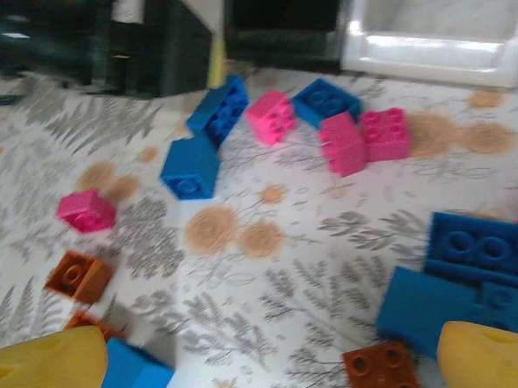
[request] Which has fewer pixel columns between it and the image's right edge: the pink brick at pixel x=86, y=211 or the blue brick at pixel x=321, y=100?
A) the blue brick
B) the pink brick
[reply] A) the blue brick
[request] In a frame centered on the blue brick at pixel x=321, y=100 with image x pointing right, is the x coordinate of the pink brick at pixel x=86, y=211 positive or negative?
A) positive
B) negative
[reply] B) negative
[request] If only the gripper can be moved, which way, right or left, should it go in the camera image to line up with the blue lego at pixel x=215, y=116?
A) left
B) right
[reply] A) left
